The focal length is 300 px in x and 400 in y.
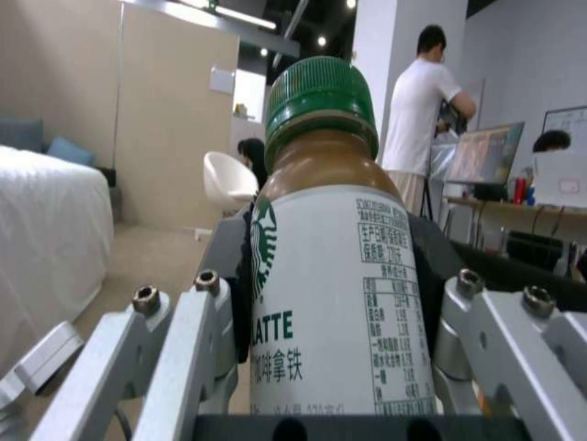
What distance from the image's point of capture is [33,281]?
3.630ft

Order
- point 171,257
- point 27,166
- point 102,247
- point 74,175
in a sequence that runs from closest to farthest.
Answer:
1. point 27,166
2. point 74,175
3. point 102,247
4. point 171,257

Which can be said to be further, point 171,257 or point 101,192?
point 171,257

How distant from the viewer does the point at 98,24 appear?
127.87 inches

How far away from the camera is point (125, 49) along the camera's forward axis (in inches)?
131.35

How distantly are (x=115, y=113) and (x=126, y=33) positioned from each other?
2.238 feet

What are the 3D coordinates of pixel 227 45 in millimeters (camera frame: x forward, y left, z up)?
(3657, 820, 1612)

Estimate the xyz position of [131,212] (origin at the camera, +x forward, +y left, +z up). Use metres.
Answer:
(3.456, 1.901, 0.062)

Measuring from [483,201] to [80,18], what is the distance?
13.557ft

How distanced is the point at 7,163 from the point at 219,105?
9.182 ft

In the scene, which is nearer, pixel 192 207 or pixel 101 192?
pixel 101 192

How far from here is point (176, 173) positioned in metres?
3.570

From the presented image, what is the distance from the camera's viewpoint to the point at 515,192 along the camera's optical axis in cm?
209.8

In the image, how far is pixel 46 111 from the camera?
3161 mm

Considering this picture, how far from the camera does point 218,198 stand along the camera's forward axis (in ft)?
10.538

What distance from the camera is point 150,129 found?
3.459 metres

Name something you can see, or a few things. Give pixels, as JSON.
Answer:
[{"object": "green-capped latte bottle", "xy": [330, 276]}]

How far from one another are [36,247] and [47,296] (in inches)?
6.56
